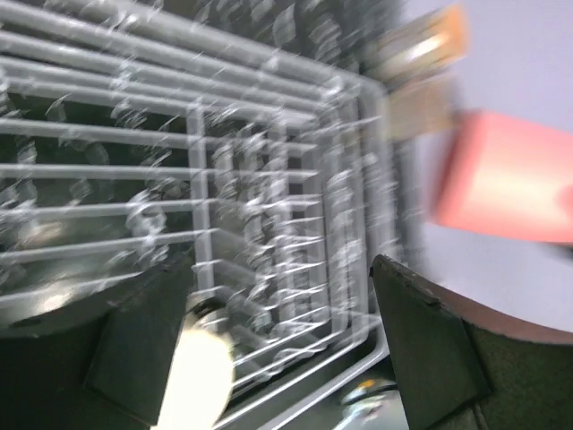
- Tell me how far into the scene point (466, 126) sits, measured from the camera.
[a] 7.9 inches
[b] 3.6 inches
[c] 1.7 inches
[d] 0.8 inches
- [a] 7.9 inches
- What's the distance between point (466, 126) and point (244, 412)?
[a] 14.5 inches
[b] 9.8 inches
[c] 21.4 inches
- [a] 14.5 inches
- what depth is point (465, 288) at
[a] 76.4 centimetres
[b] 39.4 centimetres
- [a] 76.4 centimetres
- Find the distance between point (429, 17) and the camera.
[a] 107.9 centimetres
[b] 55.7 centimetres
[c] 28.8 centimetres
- [b] 55.7 centimetres
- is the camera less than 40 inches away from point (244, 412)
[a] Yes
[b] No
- [a] Yes
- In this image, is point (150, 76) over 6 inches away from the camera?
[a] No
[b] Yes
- [b] Yes
